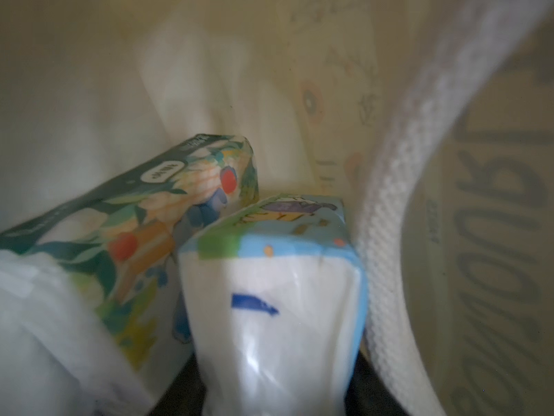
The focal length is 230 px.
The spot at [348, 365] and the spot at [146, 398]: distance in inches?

2.7 inches or so.

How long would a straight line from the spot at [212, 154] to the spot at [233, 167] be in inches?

My estimate is 0.6 inches.

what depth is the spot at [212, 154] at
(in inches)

Close to 5.2 inches.

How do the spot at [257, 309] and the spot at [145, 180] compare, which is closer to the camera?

The spot at [257, 309] is closer to the camera.

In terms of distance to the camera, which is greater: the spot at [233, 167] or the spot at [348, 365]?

It would be the spot at [233, 167].

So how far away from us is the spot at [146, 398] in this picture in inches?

I'd say 3.1 inches.

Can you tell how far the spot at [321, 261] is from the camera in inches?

The depth is 2.4 inches.

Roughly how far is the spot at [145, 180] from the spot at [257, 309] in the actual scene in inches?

3.3 inches

